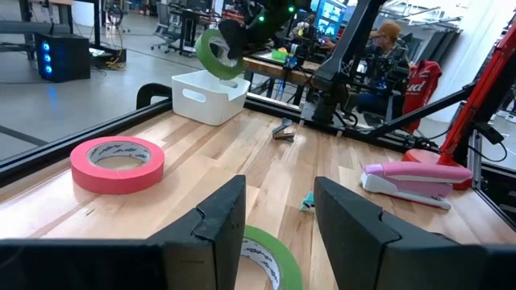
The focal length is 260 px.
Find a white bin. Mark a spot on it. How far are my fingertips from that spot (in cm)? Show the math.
Where the fingertips would meet: at (284, 193), depth ≈ 11.0 cm
White bin: at (208, 97), depth ≈ 57.8 cm
Ahead = object depth - fingertip depth = 57.8 - 11.0 = 46.8 cm
Right of the fingertips ≈ -12.4 cm
Down from the fingertips ≈ -13.0 cm
Straight-line distance = √(ahead² + right² + down²) = √(46.8² + (-12.4)² + (-13.0)²) = 50.1 cm
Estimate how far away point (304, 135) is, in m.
0.692
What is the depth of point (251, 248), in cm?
28.7
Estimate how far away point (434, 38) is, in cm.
327.4
